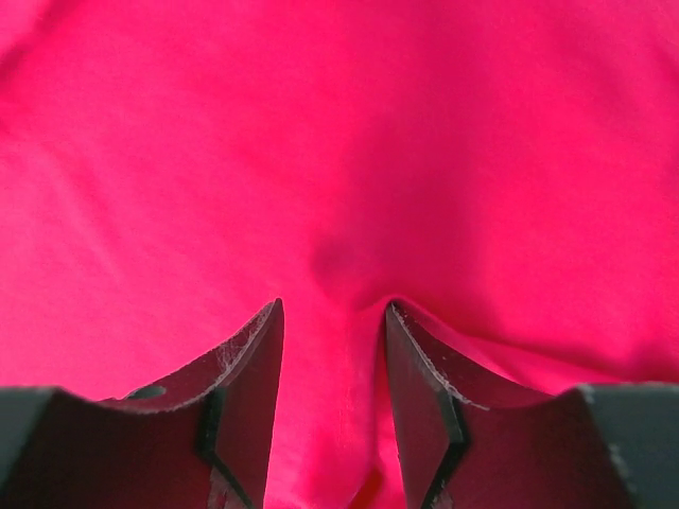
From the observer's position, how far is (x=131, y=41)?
5.96 inches

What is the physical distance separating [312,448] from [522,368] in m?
0.103

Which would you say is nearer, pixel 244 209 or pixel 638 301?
pixel 638 301

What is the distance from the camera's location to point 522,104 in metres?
0.124

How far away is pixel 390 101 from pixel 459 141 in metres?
0.026

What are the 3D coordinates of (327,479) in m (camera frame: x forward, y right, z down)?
(0.196, -0.005, 0.107)

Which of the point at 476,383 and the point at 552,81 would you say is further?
the point at 552,81

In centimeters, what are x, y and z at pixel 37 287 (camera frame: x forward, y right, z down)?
(21.0, -15.3, 1.6)

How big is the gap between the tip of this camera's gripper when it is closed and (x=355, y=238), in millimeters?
28

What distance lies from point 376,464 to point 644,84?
17.3cm

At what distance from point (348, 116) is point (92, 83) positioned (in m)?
0.106

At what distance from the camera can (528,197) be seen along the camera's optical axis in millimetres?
129

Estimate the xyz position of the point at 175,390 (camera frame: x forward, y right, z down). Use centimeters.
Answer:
(7.5, -2.9, 2.4)

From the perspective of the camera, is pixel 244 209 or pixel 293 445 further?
pixel 293 445

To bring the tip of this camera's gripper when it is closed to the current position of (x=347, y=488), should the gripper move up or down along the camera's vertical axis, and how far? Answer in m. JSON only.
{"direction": "down", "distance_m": 0.088}

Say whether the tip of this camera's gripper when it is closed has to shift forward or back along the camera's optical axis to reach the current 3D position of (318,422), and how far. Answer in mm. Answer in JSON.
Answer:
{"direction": "forward", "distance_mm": 39}

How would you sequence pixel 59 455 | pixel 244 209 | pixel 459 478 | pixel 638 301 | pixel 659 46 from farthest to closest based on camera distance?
pixel 244 209, pixel 638 301, pixel 659 46, pixel 459 478, pixel 59 455

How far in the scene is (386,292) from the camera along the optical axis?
154 mm

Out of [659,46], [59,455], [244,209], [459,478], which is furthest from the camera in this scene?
[244,209]

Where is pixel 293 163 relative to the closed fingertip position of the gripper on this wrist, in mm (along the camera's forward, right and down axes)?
(0, -14, -54)

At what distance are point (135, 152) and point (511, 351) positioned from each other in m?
0.165

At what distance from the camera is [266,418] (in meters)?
0.112

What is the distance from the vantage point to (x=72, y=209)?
0.613 feet

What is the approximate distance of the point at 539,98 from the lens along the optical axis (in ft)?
0.402

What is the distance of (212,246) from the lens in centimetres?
17.2

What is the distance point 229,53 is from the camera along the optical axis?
143mm

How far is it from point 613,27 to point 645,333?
94 mm
